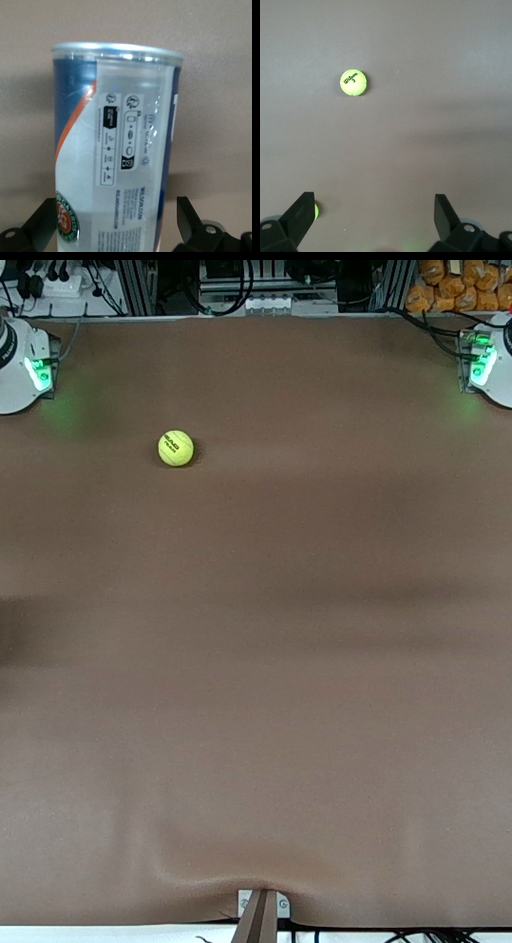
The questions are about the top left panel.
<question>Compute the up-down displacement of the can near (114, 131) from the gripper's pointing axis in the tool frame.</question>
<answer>Up by 65 millimeters.</answer>
